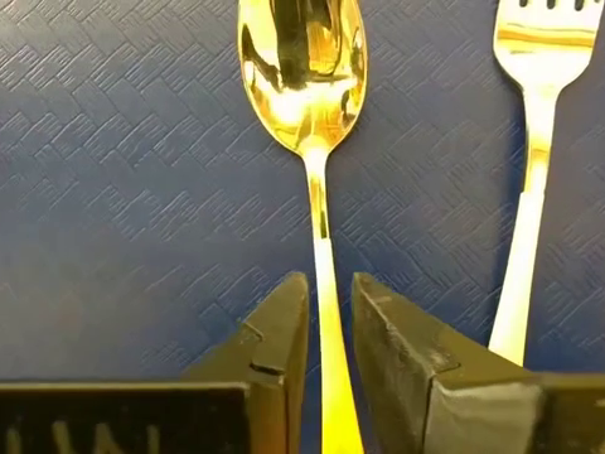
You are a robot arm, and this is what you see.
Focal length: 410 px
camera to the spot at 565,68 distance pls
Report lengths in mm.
107
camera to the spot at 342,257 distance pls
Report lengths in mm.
116
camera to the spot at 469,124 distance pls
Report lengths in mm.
113
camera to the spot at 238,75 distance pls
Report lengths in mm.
122
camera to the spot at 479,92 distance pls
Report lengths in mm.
113
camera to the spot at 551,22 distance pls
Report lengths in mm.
108
